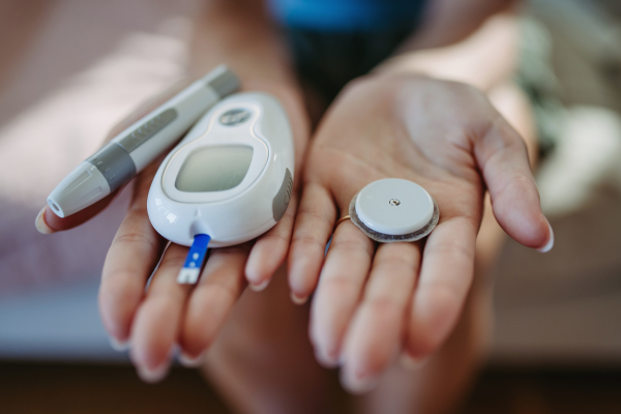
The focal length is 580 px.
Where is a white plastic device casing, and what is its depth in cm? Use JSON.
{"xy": [238, 200], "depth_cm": 22.0}
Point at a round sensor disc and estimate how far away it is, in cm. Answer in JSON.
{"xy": [394, 210], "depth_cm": 23.6}
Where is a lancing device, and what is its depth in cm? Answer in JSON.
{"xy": [139, 144], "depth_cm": 25.7}
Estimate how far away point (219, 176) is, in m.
0.234
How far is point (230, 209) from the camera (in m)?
0.219
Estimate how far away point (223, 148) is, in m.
0.253
